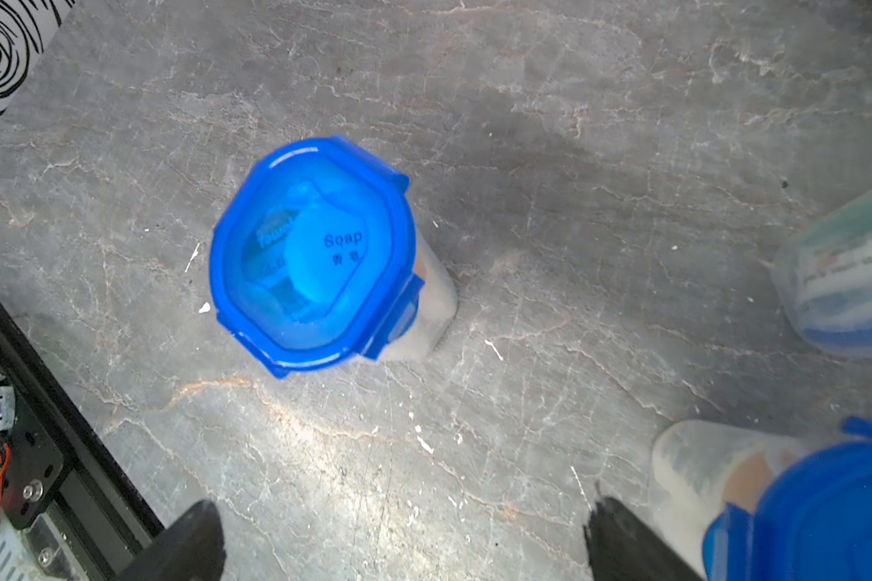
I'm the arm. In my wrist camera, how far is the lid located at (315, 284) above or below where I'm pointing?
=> 1.5 cm up
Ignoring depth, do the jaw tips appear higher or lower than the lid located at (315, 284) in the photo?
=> lower
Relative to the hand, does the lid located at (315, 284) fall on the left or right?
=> left
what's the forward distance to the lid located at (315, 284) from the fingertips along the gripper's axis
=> 7.9 cm
